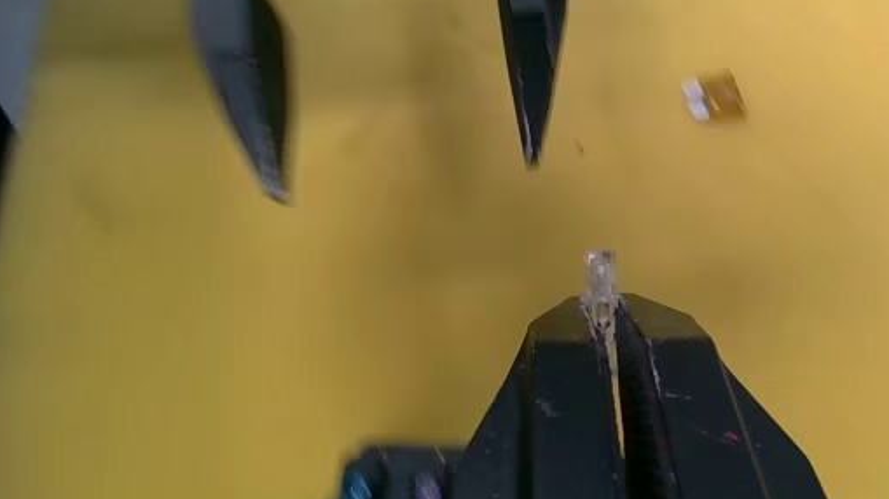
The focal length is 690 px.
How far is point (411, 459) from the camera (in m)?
0.162
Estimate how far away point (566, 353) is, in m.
0.075
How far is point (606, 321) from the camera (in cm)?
8.8
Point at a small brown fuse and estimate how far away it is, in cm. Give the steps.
Pixel: (715, 100)
Endpoints: (687, 106), (740, 93)
Size in the image = √((740 − 687)² + (106 − 93)²) = 55 px
True size ≈ 2.1 cm
Distance from the camera = focal length × true size ÷ size in the image = 690 × 2.1 ÷ 55 = 26.3 cm
